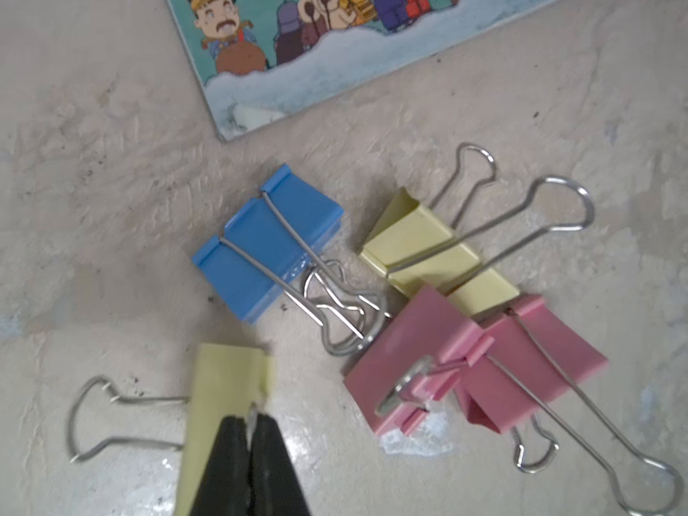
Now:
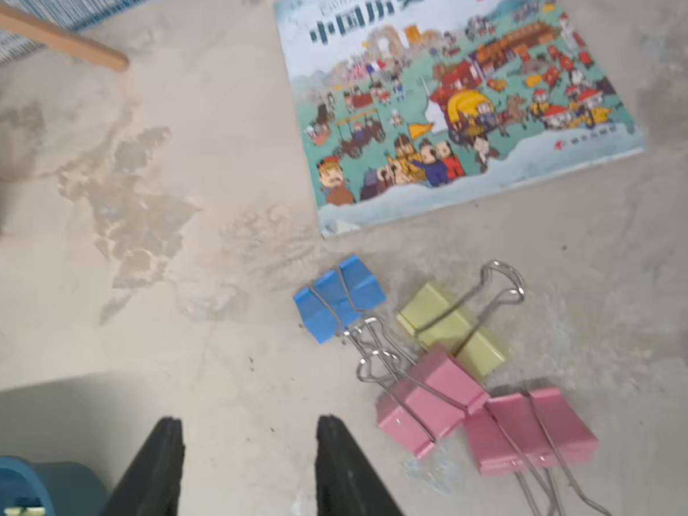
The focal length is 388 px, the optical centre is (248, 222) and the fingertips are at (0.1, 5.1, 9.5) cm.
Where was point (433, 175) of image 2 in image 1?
[387, 12]
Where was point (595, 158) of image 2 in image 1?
out of view
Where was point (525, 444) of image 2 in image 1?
[542, 389]
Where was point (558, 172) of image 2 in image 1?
[541, 4]
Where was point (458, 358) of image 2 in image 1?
[450, 297]
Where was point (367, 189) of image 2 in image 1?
[286, 40]
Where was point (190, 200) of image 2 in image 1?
out of view
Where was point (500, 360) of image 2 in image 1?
[512, 293]
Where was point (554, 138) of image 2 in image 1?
out of view
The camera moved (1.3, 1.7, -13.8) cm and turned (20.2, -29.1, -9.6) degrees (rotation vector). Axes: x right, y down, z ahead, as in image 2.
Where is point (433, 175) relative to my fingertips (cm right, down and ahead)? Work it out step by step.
Same point in image 1: (387, 12)
Lens distortion: small
Without the rotation = (387, 12) rotated by (-20.2, 29.1, 9.6) degrees = (682, 170)
Disparity in x = 682 - 433 = 249 px
Pixels from centre = 682 - 248 = 434 px
Depth = (focal length · move right - pixels from centre · move ahead) / disparity = (388 · 1.3 - 434 · (-13.8)) / 249 = (504.4 - (-5989.2)) / 249 = 6493.6 / 249 = 26.1 cm
Right of the camera ≈ 12.5 cm
Down from the camera ≈ -2.9 cm
Offset = (right, down, depth) - fingertips = (12.5, -2.9, 26.1) - (0.1, 5.1, 9.5) = (12.4, -8.0, 16.6) cm
Between the fingers? no
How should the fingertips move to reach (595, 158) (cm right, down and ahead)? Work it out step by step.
Same point in image 1: out of view, so can't triangulate
Estimated depth ≈ 22.8 cm
Right of the camera ≈ 20.5 cm
Down from the camera ≈ -3.5 cm
Offset = (right, down, depth) - fingertips = (20.5, -3.5, 22.8) - (0.1, 5.1, 9.5) = (20.4, -8.6, 13.3) cm
Between the fingers? no
